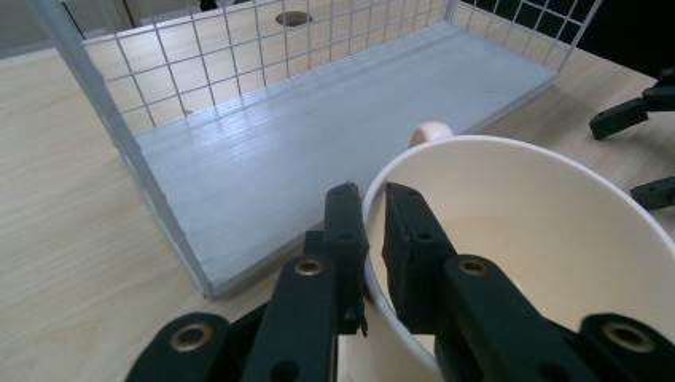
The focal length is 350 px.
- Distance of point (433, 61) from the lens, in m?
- 0.362 m
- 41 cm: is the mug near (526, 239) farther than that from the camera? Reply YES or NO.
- NO
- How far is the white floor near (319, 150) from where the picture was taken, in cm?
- 26.4 cm
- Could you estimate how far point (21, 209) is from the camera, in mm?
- 233 mm
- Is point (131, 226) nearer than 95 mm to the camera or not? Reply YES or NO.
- NO
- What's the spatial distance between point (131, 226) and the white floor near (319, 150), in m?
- 0.140 m
